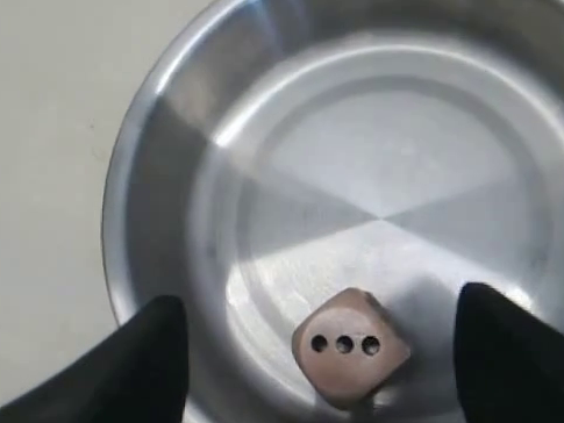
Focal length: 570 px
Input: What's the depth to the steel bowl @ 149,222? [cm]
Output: ~20.3 cm
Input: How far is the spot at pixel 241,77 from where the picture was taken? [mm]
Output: ~224 mm
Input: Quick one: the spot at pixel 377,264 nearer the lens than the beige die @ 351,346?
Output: no
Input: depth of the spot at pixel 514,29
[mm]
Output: ~193 mm
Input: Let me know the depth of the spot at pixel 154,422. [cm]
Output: ~10.1 cm
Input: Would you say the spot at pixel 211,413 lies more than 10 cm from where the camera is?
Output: yes
